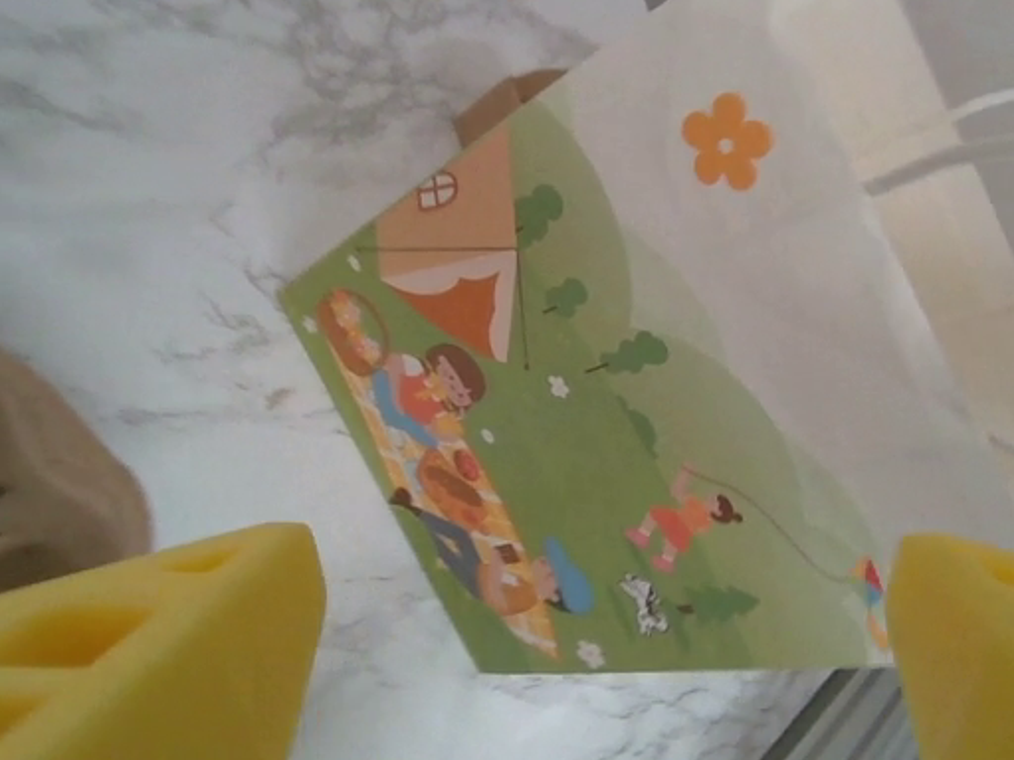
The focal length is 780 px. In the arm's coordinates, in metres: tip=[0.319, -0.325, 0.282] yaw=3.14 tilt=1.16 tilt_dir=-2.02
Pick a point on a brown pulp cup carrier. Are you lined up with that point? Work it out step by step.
Brown pulp cup carrier: pixel (58, 509)
Where the gripper would land, going straight down: (74, 647)
Offset right in the picture ~ -0.027 m
Offset up in the picture ~ 0.034 m
Picture right, in the arm's axes = (cos(yaw), sin(yaw)) = (cos(3.14), sin(3.14)) = (-1.000, 0.002)
Picture up, in the arm's axes = (-sin(yaw), cos(yaw)) = (-0.002, -1.000)
Move = offset right * picture right + offset up * picture up = -0.027 * (-1.000, 0.002) + 0.034 * (-0.002, -1.000) = (0.027, -0.034) m
Target = tip + move = (0.319, -0.325) + (0.027, -0.034) = (0.346, -0.359) m
Distance to move = sqrt(0.027**2 + (-0.034)**2) = 0.043 m
Lined up (within 0.02 m)? 0.043 >= 0.02, so no
